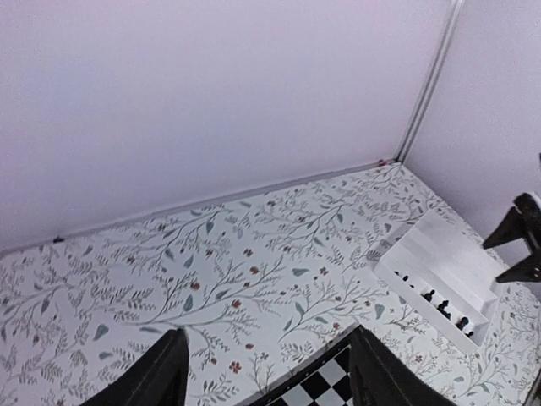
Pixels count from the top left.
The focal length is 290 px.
**Work out how far the spot at 278,20 is from the camera's viewpoint. (Unit: millimetres)**
433

**Which object has the greater depth, the spot at 143,19 or the spot at 292,238?**
spot at 292,238

**how far away is the spot at 292,238 from the spot at 138,184
(Unit: millimetres)**
317

**How far away from the viewer does the spot at 138,184 sit? (Unit: millimetres)**
512

**Which sits closer to the camera, the spot at 76,28 or the spot at 475,351, in this frame?**
spot at 76,28

**Let me check the distance from the spot at 143,19 to the spot at 76,28. (Unit: millimetres)**
98

**Tell me how far into the scene the spot at 342,312 sits, measured from the camera. (Unit: millimetres)**
447

**Now find how far the spot at 342,312 is from the spot at 475,351. (Unit: millimetres)**
288

